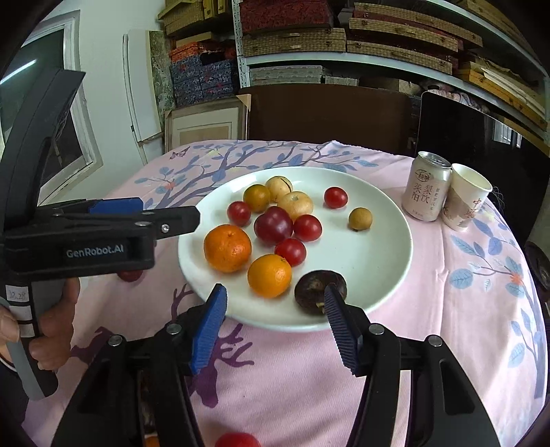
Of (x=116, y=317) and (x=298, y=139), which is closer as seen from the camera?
(x=116, y=317)

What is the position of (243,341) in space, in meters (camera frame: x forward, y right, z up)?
(0.160, -0.027, -0.089)

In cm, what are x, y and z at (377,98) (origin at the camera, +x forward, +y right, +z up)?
(74.4, 46.2, 62.1)

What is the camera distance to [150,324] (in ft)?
0.556

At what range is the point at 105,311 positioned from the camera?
0.177m

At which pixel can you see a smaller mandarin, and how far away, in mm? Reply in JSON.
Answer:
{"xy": [269, 276], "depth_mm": 166}

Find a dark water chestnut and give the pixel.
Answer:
[315, 287]

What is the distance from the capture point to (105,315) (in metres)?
0.173

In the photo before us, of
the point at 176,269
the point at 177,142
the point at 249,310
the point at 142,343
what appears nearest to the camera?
the point at 142,343

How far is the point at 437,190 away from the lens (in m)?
0.216

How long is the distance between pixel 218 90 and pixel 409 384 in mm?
1465

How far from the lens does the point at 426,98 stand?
58.0 centimetres

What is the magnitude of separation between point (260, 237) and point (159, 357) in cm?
16.8

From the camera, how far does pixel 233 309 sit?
0.522 ft

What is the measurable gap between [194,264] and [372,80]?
3.819 ft

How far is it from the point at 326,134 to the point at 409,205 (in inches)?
32.38

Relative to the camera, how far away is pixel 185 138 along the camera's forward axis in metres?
1.158

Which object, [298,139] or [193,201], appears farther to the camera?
[298,139]

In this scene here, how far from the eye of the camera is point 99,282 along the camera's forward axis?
0.208 meters
